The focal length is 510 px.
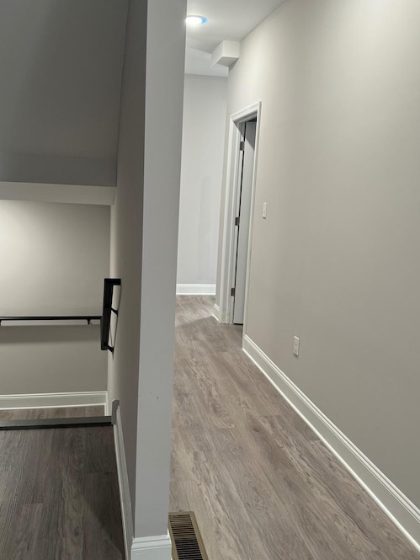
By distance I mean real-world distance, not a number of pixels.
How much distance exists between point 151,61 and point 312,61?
5.99 feet

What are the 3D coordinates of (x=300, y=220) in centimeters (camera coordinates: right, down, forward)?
(56, -37, 322)

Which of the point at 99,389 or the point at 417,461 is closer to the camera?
the point at 417,461

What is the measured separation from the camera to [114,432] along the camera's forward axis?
2.67 metres

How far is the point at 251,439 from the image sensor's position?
9.25ft

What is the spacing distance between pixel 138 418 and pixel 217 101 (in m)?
5.12

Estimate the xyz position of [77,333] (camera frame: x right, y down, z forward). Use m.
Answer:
(-1.42, 0.57, 5.44)

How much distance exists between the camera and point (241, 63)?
4.52 m

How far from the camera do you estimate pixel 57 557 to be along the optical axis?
178cm

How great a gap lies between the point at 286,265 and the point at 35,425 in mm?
1838

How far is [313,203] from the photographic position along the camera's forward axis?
9.96 feet

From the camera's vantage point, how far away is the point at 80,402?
5.63 meters

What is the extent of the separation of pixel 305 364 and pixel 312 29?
199cm

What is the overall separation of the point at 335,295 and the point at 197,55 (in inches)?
134

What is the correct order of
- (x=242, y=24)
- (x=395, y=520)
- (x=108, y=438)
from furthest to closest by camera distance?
(x=242, y=24), (x=108, y=438), (x=395, y=520)

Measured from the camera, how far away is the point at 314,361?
3.00 m

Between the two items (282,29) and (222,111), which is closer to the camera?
(282,29)

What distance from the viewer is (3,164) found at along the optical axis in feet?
9.28

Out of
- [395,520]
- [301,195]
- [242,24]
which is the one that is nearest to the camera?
[395,520]

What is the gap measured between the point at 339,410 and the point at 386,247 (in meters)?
0.93

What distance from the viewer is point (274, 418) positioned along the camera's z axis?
10.1 feet

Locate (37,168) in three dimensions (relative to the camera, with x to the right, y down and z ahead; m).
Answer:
(-1.00, -0.64, 2.92)

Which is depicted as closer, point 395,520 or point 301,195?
point 395,520
